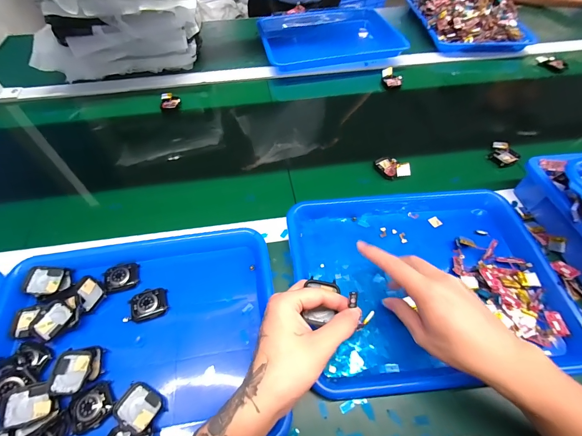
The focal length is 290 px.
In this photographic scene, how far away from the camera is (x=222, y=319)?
356 mm

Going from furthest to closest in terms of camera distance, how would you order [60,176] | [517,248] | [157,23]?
[60,176]
[157,23]
[517,248]

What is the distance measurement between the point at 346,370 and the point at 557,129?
1282 mm

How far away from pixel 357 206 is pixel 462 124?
1161 millimetres

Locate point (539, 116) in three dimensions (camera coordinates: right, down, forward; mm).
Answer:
(919, -380, 1129)

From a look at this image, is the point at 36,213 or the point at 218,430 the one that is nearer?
the point at 218,430

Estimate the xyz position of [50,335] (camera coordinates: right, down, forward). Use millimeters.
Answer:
(-283, 138, 325)

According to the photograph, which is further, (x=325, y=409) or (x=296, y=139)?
(x=296, y=139)

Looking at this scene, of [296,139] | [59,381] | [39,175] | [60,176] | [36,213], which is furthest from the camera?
[296,139]

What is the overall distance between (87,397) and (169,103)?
1.708 ft

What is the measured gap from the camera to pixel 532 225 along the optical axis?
460 mm

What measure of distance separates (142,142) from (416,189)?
630 millimetres

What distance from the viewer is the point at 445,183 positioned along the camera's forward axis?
604mm

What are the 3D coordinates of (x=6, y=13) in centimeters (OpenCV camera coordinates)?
(-128.0, -92.0, 123.6)

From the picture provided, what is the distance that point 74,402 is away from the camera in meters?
0.29

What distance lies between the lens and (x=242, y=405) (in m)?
0.22

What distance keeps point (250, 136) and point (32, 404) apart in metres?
0.84

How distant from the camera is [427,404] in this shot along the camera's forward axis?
0.33 m

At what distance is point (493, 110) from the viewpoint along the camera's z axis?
4.019ft

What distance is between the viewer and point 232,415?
0.730 ft

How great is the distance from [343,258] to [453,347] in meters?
0.17

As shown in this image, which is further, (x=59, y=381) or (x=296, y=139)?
(x=296, y=139)

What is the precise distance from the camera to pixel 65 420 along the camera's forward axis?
28.5 centimetres
